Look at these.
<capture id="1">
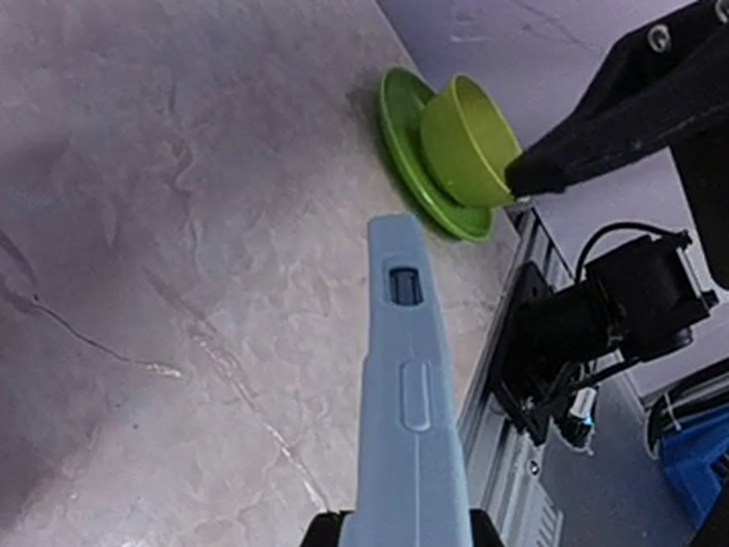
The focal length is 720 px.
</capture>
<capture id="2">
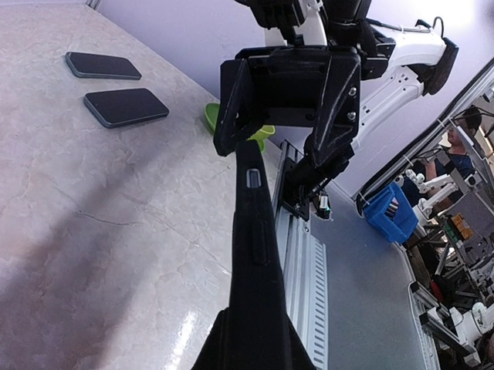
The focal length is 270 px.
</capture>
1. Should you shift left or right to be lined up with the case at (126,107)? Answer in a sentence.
To line up with the case at (126,107), the gripper must shift left.
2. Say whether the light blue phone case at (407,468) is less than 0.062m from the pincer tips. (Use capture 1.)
Yes.
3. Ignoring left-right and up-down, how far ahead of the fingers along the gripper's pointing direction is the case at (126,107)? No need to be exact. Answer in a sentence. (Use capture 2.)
Ignoring sideways offset, the case at (126,107) is ahead of the fingertips along the gripper's axis by 0.32m.
